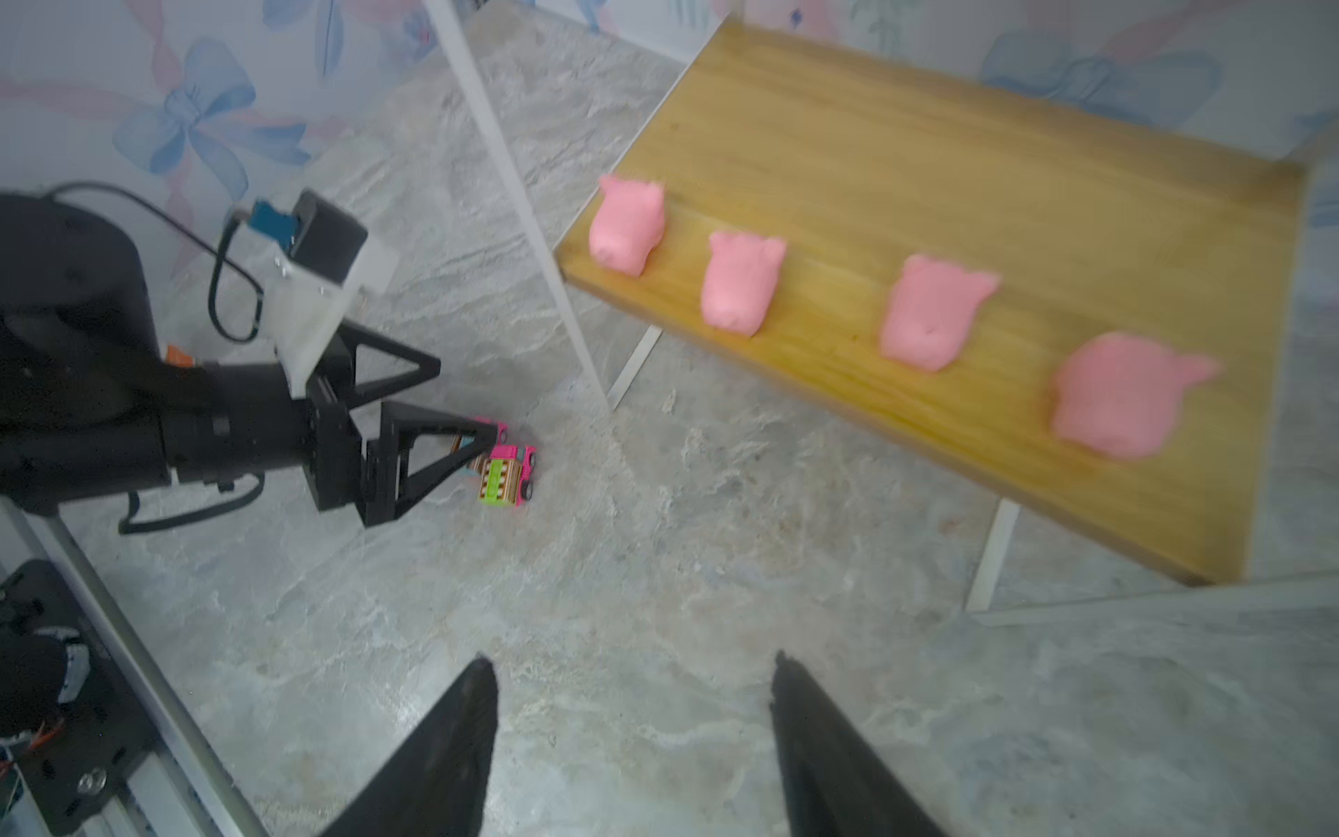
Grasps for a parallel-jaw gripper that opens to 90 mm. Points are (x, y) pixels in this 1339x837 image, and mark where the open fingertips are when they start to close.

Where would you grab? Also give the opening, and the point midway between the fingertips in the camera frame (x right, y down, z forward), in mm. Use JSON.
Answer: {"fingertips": [[681, 291], [797, 312]], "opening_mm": 52, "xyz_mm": [46, -48, 209]}

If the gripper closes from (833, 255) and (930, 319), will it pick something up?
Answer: No

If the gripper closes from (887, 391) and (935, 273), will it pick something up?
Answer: Yes

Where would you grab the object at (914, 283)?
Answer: [[854, 294], [980, 370]]

